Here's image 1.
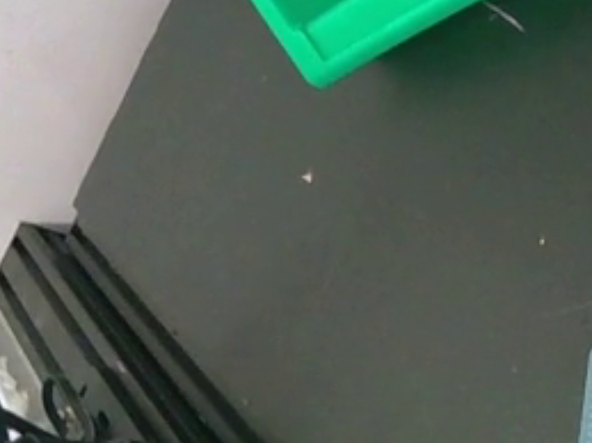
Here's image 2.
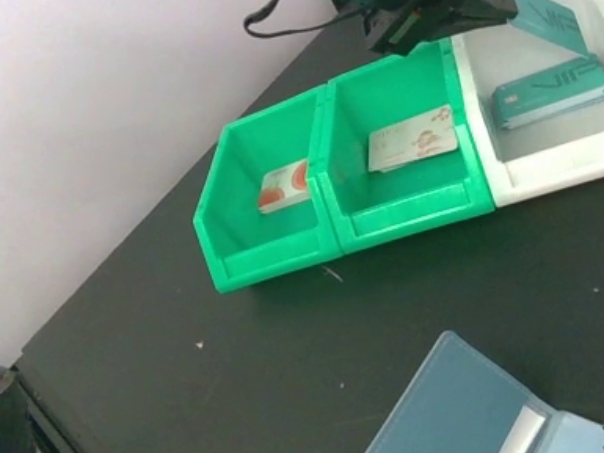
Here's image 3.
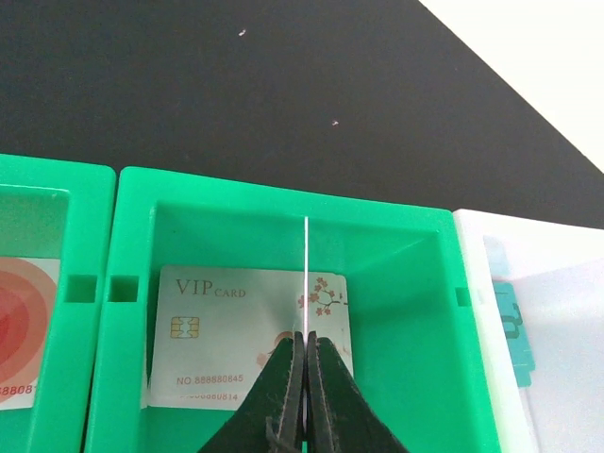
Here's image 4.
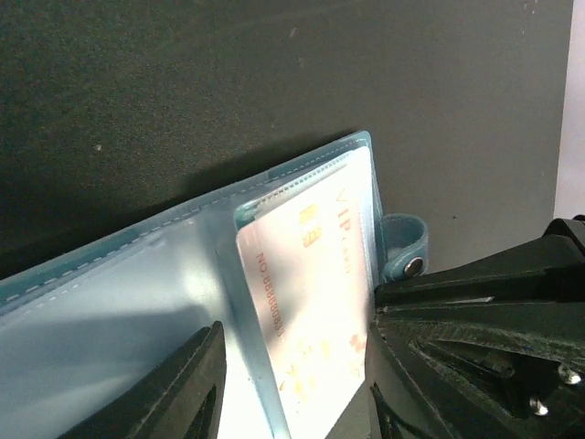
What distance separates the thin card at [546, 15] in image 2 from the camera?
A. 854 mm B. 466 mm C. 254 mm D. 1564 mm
B. 466 mm
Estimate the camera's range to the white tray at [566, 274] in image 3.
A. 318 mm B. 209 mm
B. 209 mm
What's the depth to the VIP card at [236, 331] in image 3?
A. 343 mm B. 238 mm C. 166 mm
C. 166 mm
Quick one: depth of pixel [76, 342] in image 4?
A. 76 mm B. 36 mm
A. 76 mm
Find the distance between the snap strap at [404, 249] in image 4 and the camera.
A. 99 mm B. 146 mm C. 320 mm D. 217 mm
B. 146 mm
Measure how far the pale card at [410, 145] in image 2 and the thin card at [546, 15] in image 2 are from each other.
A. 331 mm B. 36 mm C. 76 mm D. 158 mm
D. 158 mm
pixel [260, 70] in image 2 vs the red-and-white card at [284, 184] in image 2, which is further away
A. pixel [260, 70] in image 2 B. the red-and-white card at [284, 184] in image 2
A. pixel [260, 70] in image 2
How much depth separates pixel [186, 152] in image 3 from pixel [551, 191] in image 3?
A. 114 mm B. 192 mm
A. 114 mm
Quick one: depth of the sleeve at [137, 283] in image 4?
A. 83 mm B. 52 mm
A. 83 mm
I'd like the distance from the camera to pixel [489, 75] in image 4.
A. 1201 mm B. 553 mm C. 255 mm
C. 255 mm
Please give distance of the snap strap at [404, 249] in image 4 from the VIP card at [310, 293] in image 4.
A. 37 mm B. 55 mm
B. 55 mm
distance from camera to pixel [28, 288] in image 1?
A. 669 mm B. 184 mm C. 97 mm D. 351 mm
A. 669 mm
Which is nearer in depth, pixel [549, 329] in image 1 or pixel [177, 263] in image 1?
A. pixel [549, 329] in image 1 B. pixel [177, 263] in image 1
A. pixel [549, 329] in image 1
